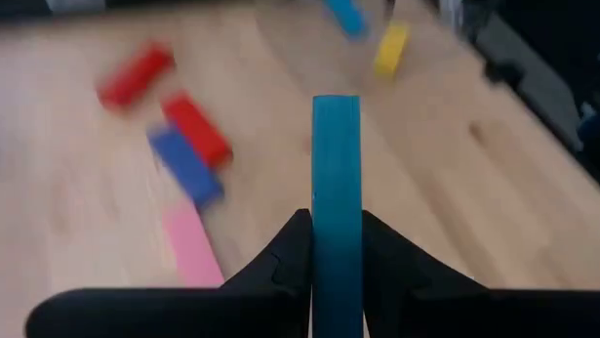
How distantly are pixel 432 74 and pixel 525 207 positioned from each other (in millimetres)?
170

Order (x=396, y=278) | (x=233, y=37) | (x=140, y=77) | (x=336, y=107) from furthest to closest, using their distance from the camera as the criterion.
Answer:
(x=233, y=37) > (x=140, y=77) > (x=336, y=107) > (x=396, y=278)

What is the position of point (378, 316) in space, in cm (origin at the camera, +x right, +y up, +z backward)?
(1.9, -3.6, -7.6)

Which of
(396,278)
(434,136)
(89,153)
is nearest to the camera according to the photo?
(396,278)

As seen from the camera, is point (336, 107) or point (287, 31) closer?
point (336, 107)

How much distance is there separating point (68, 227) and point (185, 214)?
0.083m

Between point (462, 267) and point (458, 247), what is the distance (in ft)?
0.051

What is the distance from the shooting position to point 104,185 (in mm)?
242

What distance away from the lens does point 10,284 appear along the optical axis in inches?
7.90

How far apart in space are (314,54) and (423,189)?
0.185 meters

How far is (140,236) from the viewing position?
8.90 inches

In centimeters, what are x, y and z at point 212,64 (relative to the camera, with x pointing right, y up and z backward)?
(-8.8, 10.4, -31.9)

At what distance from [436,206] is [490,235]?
0.050 meters

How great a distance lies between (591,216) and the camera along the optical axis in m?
0.287

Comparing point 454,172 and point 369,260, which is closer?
point 369,260

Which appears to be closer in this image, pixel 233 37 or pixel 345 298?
pixel 345 298

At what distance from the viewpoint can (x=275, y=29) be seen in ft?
1.178

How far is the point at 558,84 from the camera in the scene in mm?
1682

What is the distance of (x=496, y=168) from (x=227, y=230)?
25.6 centimetres

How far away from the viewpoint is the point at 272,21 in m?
0.365

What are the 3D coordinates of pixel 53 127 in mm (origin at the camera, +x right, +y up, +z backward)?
(-203, 34, -261)

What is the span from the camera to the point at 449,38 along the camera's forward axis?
1.304ft

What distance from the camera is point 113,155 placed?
25.6 centimetres
